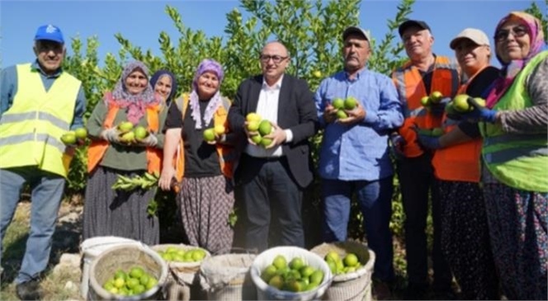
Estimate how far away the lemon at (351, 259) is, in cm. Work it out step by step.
Opposite edges: (343, 260), (358, 260)
Real size ≈ 11.6 cm
Apparent size = 358 − 343 = 15 px
Focal length ≈ 470 px
Distance from the camera = focal length × real size ÷ apparent size = 470 × 11.6 ÷ 15 = 363.5 cm
